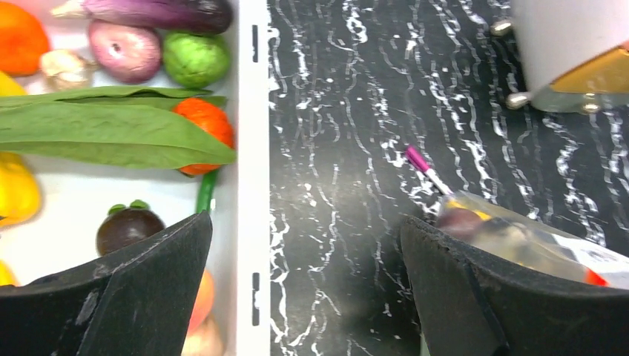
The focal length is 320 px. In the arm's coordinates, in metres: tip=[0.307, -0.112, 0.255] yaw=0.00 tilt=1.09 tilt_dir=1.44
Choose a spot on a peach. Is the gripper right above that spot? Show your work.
Peach: at (204, 302)
Going straight down, the gripper lands at: (259, 236)
Gap right in the image ~ -0.054 m
Gap up in the image ~ -0.062 m
Image right, in the arm's axes = (cos(yaw), sin(yaw)) = (cos(0.00), sin(0.00)) = (1.000, 0.000)
Image up, in the arm's axes = (-sin(yaw), cos(yaw)) = (0.000, 1.000)
Move = gap right * image right + gap up * image up = -0.054 * (1.000, 0.000) + (-0.062) * (0.000, 1.000) = (-0.054, -0.062) m
Goal = tip + move = (0.307, -0.112) + (-0.054, -0.062) = (0.253, -0.174) m
Distance to move = sqrt((-0.054)**2 + (-0.062)**2) = 0.082 m
Lined up (within 0.02 m)? 0.082 >= 0.02, so no
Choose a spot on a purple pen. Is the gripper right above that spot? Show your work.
Purple pen: at (415, 159)
Going straight down, the gripper lands at: (259, 236)
Gap right in the image ~ 0.208 m
Gap up in the image ~ 0.105 m
Image right, in the arm's axes = (cos(yaw), sin(yaw)) = (cos(0.00), sin(0.00)) = (1.000, 0.000)
Image up, in the arm's axes = (-sin(yaw), cos(yaw)) = (0.000, 1.000)
Move = gap right * image right + gap up * image up = 0.208 * (1.000, 0.000) + 0.105 * (0.000, 1.000) = (0.208, 0.105) m
Goal = tip + move = (0.307, -0.112) + (0.208, 0.105) = (0.515, -0.007) m
Distance to move = sqrt(0.208**2 + 0.105**2) = 0.233 m
Lined up (within 0.02 m)? 0.233 >= 0.02, so no
